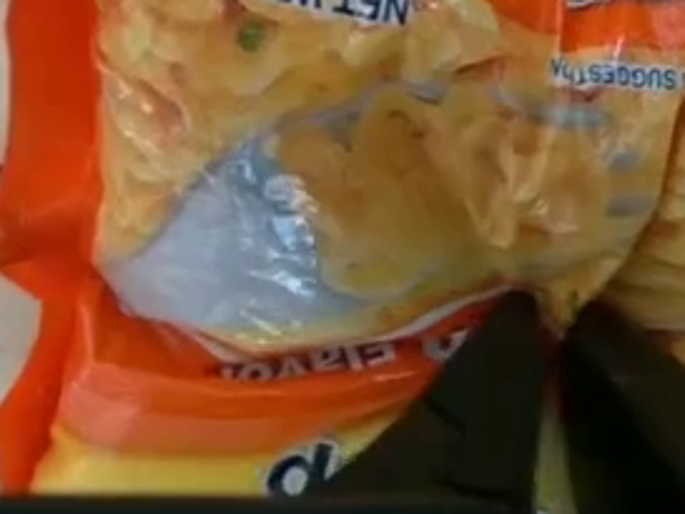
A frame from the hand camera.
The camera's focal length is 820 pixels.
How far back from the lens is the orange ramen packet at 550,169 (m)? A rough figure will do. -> Close to 0.09 meters.
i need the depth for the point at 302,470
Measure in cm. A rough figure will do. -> I'd estimate 10 centimeters.
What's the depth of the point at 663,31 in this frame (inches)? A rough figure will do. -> 3 inches.
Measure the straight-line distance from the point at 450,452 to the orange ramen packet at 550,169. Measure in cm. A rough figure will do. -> Estimated: 4 centimeters.
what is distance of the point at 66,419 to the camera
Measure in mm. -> Its depth is about 104 millimeters.
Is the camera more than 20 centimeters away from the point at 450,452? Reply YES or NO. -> NO.
